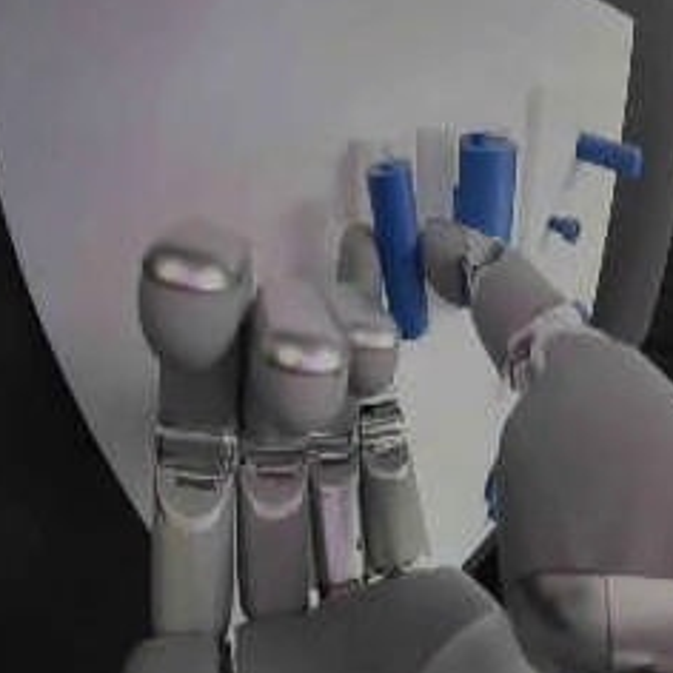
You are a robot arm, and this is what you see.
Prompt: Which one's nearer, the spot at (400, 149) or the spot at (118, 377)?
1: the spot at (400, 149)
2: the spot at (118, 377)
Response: 2

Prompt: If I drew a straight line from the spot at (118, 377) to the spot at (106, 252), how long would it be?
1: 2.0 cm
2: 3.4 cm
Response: 2

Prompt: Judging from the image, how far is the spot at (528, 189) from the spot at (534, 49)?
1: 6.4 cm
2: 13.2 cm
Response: 1

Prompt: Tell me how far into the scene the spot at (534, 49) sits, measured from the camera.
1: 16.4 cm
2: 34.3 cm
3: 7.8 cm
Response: 1

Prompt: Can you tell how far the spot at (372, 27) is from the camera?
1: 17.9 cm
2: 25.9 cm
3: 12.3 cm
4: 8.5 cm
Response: 3

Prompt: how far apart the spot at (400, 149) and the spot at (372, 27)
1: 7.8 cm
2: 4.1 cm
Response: 2

